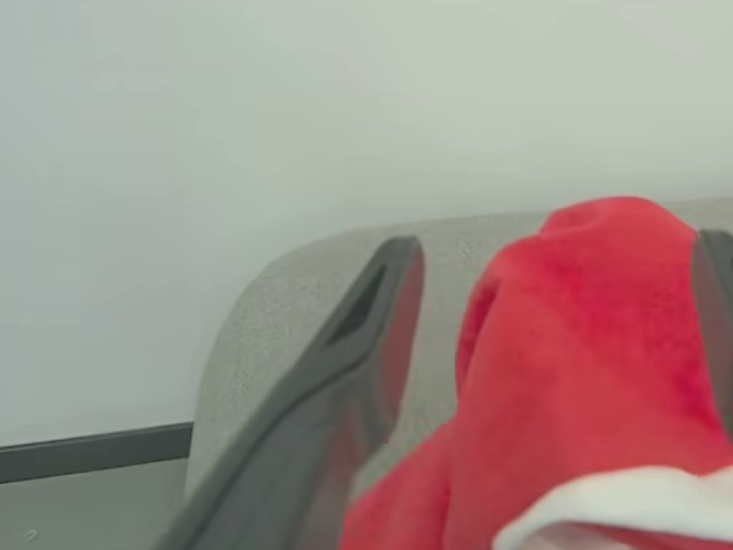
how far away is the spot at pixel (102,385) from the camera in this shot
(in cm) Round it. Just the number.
72
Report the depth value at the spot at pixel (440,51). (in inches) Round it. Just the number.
19
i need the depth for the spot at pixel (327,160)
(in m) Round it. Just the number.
0.54
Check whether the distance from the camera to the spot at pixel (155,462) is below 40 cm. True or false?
false
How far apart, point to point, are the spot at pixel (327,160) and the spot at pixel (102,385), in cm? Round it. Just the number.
34
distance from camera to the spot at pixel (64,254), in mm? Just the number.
611
